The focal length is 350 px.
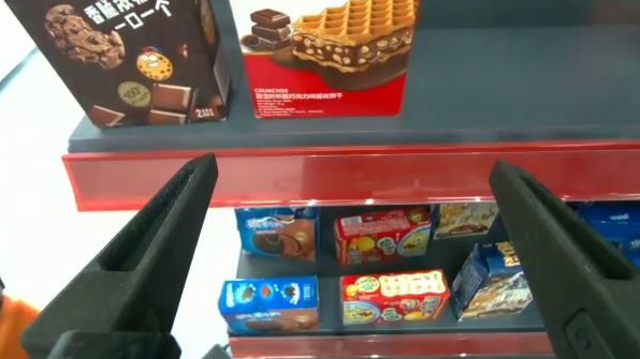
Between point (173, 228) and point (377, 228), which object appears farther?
point (377, 228)

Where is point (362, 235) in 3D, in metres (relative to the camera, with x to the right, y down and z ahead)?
(0.064, 0.084, 0.526)

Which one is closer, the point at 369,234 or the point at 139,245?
the point at 139,245

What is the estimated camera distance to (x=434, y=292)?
478 millimetres

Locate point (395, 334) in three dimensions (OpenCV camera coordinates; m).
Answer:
(0.114, 0.234, 0.520)

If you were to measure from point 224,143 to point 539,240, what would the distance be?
19.3 cm

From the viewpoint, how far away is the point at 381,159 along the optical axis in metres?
0.229

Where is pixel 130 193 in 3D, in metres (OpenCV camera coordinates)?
(-0.135, 0.010, 0.252)

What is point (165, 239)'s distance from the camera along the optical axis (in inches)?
3.37

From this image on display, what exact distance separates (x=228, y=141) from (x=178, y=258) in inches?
6.09

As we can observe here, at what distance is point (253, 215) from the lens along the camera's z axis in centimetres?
53.7

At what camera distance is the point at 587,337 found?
78mm

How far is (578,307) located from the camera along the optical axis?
82mm

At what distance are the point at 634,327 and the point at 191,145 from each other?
233mm

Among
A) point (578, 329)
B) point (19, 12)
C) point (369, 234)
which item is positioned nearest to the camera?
point (578, 329)

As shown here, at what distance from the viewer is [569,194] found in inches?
9.34

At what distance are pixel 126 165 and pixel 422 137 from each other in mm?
200

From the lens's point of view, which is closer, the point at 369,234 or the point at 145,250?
the point at 145,250

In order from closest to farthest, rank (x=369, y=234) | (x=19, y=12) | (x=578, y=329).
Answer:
(x=578, y=329) < (x=19, y=12) < (x=369, y=234)

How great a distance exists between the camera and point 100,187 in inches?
9.79

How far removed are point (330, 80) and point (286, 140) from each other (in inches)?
1.90

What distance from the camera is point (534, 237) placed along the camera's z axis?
0.099 metres
